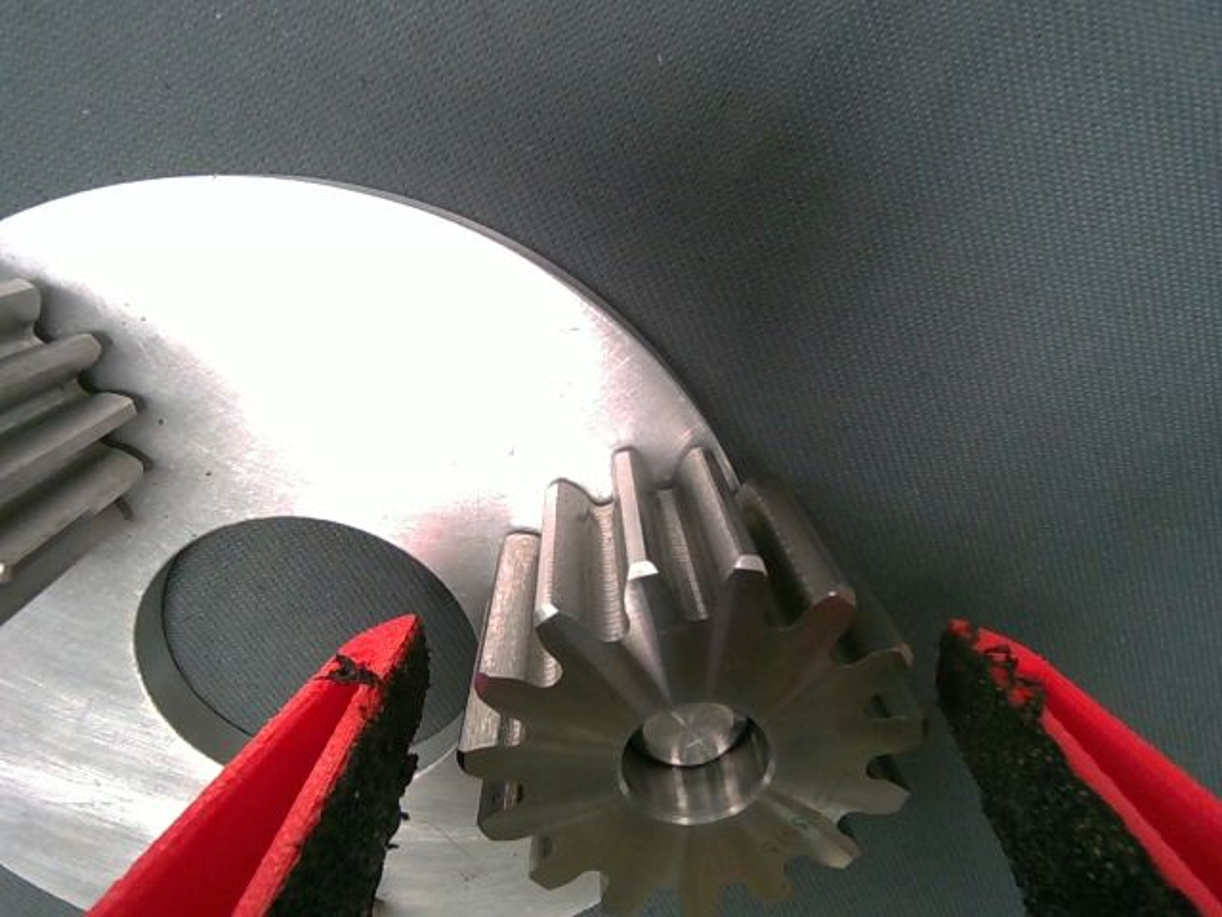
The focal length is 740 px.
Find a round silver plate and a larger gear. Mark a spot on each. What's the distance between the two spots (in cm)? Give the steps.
Round silver plate: pixel (337, 354), depth ≈ 9.3 cm
Larger gear: pixel (680, 725), depth ≈ 8.6 cm
Gap in the image plane ≈ 6.2 cm
Depth gap = 9.3 − 8.6 = 0.7 cm
Straight-line distance = √(gap in the image plane² + depth gap²) = √(6.2² + 0.7²) = 6.2 cm
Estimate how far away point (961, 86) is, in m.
0.092
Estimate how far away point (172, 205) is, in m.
0.086
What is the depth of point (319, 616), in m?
0.116
